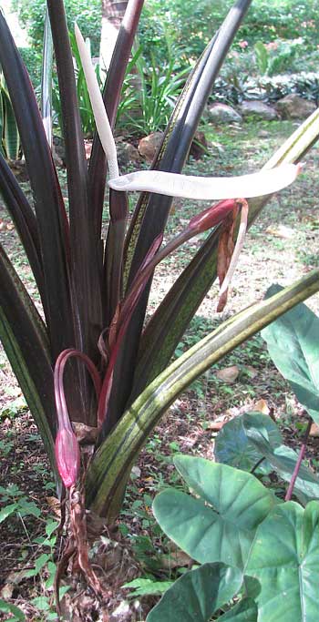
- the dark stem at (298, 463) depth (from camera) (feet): 4.8
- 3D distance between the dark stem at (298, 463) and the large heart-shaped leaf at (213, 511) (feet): 0.7
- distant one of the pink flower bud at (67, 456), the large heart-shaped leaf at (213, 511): large heart-shaped leaf
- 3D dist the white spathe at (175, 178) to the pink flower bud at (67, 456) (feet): 1.3
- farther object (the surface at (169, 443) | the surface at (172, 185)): surface at (169, 443)
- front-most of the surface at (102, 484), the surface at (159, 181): surface at (159, 181)
